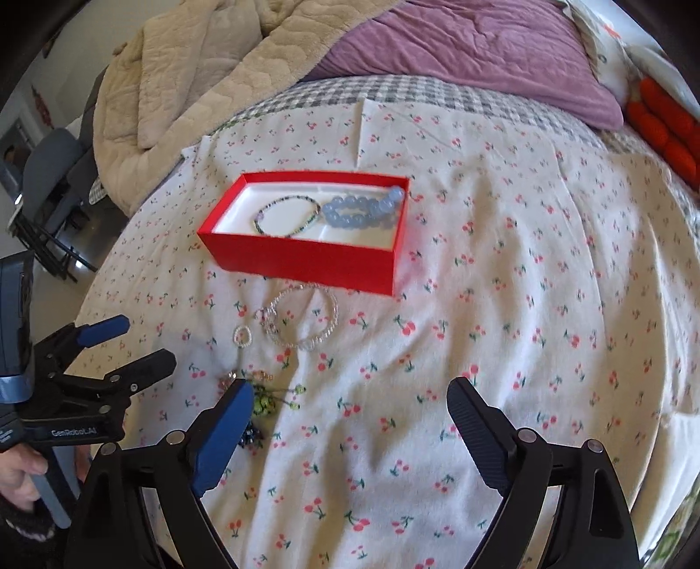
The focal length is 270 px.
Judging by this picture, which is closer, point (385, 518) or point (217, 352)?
point (385, 518)

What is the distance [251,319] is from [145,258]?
0.275 meters

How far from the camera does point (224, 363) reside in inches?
8.50

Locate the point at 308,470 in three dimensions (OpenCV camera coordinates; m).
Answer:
(-0.031, 0.117, 0.167)

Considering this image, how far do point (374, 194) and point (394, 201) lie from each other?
0.045 m

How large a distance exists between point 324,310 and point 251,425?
11.2 cm

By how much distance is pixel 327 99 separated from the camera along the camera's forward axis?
1.165 ft

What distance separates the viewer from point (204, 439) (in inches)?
2.66

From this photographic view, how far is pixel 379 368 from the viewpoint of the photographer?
7.74 inches

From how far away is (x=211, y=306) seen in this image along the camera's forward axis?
237 mm

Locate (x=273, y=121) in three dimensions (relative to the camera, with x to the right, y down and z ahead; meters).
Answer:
(-0.128, -0.307, 0.354)

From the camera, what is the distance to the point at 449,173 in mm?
276

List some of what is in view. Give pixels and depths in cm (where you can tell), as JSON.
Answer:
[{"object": "chair", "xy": [48, 175]}, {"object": "clear bead bracelet", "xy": [301, 321]}, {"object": "red box", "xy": [306, 258], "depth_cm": 20.6}, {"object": "small bead ring", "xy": [243, 336]}, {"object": "beige quilt", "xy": [183, 87]}, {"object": "blue bead bracelet", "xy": [361, 212]}]

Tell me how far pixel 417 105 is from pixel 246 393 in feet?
1.341

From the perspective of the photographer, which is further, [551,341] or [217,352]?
[217,352]

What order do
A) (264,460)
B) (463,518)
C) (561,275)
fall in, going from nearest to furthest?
(463,518), (264,460), (561,275)

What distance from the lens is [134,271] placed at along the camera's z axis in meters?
0.323

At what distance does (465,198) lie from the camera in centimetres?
25.5
